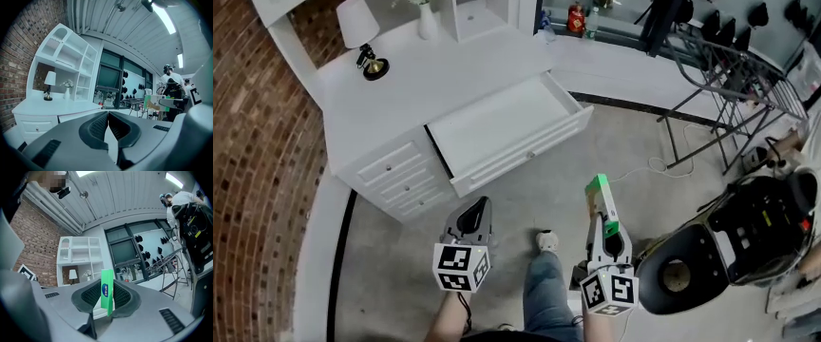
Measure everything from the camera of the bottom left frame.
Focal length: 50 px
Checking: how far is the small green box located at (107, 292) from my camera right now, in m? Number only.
0.079
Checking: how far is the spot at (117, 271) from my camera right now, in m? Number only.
1.586
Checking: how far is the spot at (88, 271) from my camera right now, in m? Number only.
1.084
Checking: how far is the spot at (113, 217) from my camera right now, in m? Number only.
1.637
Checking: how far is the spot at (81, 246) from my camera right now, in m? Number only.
1.327
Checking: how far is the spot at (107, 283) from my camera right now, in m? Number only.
0.086
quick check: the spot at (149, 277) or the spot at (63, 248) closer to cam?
spot at (63, 248)
